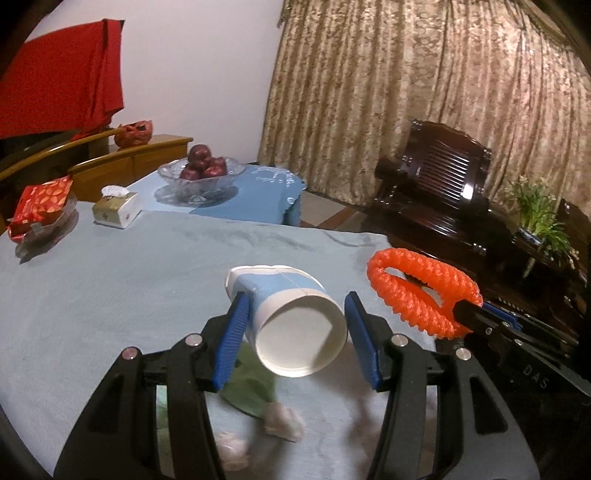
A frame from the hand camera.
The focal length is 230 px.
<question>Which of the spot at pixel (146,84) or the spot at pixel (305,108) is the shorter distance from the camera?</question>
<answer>The spot at pixel (146,84).</answer>
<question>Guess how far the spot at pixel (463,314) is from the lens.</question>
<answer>0.13 meters.</answer>
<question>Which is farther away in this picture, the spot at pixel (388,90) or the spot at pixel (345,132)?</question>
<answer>The spot at pixel (345,132).</answer>
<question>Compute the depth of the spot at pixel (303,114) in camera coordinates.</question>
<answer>2.06 meters.</answer>
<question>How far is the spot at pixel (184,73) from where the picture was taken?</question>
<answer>1.23 meters.</answer>
